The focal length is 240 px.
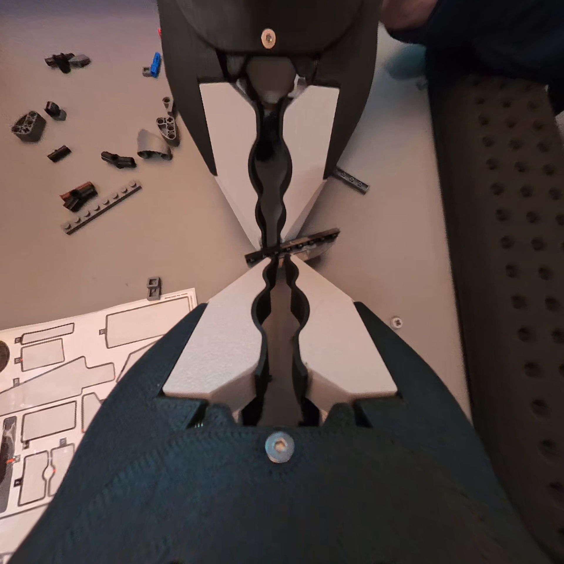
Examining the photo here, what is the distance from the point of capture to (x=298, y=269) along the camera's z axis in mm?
116

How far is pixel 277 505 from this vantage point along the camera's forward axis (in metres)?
0.042

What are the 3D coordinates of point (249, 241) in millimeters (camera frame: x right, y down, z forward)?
(-25, -32, 184)

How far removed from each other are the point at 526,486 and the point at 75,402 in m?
0.276

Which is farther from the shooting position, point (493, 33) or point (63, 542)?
point (493, 33)

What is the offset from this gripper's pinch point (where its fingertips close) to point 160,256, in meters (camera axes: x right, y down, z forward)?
(-0.092, -0.004, 0.026)

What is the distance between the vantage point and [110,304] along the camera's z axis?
16.8 centimetres

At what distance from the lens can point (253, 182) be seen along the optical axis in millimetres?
134

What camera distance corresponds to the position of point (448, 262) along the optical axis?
18.7cm

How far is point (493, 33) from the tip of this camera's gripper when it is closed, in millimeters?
246

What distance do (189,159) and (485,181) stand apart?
0.771ft

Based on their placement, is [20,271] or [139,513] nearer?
[139,513]

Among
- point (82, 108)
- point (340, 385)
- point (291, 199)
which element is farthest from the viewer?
point (82, 108)

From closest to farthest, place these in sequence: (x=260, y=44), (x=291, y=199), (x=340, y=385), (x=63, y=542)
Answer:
(x=63, y=542)
(x=340, y=385)
(x=260, y=44)
(x=291, y=199)

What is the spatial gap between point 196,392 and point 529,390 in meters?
0.198

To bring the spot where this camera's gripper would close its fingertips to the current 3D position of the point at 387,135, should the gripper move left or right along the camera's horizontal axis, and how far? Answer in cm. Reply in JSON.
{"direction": "right", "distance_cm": 9.5}

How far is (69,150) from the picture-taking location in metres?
0.192

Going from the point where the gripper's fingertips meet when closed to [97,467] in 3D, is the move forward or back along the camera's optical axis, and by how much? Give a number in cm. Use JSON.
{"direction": "back", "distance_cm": 10.2}

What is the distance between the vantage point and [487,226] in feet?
0.566

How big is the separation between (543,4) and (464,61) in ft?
0.157

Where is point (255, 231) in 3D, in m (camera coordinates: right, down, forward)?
(-0.017, -0.032, 0.153)

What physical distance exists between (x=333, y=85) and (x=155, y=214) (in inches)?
5.89

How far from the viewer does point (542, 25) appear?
0.179 m

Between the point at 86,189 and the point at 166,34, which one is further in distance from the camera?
the point at 86,189

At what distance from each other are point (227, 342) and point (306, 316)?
31mm

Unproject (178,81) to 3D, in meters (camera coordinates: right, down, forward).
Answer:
(-0.047, -0.091, 0.107)

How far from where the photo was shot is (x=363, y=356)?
7.3 cm
